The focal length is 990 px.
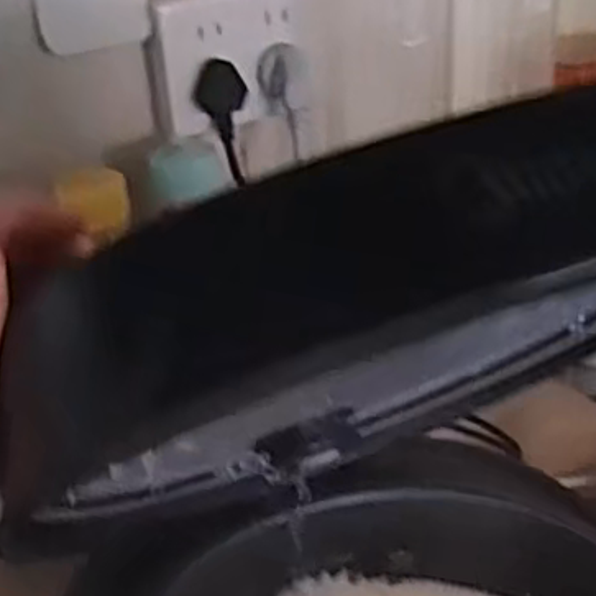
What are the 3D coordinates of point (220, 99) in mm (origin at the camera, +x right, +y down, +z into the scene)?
(-52, -129, 655)

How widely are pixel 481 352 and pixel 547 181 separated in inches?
8.19

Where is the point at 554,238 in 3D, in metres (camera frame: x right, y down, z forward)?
(0.052, -0.012, 0.209)

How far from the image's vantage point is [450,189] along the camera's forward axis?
20.8 centimetres

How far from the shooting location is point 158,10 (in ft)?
2.105

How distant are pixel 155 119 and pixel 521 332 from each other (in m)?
0.355

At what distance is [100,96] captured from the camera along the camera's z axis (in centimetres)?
65.7

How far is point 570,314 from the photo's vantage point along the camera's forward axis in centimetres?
39.6

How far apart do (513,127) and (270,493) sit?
10.53 inches

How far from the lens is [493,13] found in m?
0.666

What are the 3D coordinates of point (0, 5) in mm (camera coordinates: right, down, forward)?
(-181, -177, 602)

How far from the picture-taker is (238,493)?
17.24 inches

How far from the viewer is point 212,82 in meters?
0.652

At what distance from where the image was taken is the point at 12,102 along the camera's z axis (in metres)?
0.635

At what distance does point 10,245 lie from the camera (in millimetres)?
249
